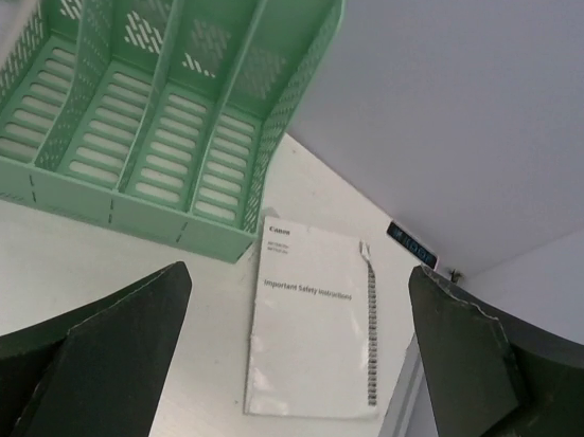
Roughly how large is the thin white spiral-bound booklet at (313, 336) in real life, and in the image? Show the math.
Physical size ≈ 25.2 cm
Edges: (310, 416), (319, 230)
Size in the image = √((319 − 310)² + (416 − 230)²) = 186 px
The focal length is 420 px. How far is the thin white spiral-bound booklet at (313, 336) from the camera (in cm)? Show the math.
Depth = focal length × physical size / size in the image = 420 × 25.2 / 186 = 56.9 cm
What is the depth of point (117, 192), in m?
0.439
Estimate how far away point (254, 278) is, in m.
0.566
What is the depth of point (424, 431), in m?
0.583
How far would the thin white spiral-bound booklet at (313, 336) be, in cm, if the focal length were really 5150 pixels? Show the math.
Depth = focal length × physical size / size in the image = 5150 × 25.2 / 186 = 697.7 cm
